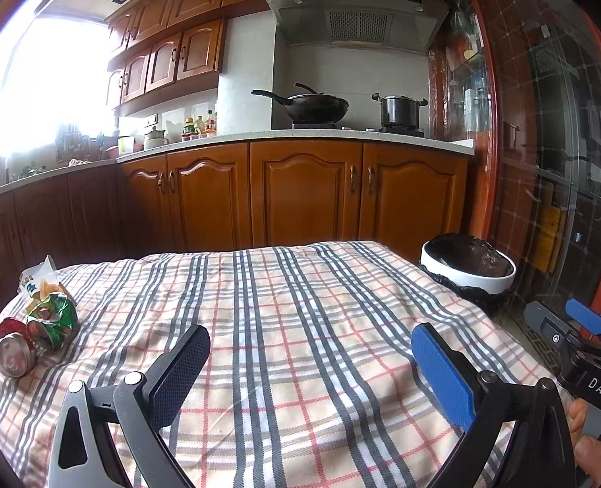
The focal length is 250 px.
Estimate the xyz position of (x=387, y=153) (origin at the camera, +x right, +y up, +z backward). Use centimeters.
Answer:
(32.8, 34.9, -85.5)

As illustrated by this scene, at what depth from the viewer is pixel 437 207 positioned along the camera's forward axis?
883 mm

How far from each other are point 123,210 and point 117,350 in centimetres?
130.0

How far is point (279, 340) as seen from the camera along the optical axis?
0.243 metres

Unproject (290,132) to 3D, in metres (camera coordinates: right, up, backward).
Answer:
(-0.043, 0.434, -0.890)

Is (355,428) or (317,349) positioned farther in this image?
(317,349)

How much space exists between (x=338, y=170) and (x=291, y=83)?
0.831 metres

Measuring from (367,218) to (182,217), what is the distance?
848 millimetres

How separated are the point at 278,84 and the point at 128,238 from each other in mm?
1229

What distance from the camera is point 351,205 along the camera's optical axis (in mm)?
944

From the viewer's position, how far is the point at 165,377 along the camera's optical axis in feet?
0.220

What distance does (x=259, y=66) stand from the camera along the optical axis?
3.521 ft

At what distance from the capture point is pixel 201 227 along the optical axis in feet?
3.593

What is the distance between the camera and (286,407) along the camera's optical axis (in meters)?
0.161

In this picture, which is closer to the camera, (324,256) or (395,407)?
(395,407)

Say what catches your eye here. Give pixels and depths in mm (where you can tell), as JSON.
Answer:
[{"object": "crushed red can", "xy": [11, 351]}, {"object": "white snack packet", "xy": [39, 279]}, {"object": "plaid cloth", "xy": [307, 321], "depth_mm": 274}, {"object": "green wrapper", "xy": [53, 321]}, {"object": "black liner", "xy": [468, 268]}]

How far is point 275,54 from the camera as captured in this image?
3.442 feet

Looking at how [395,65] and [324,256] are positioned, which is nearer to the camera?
[324,256]
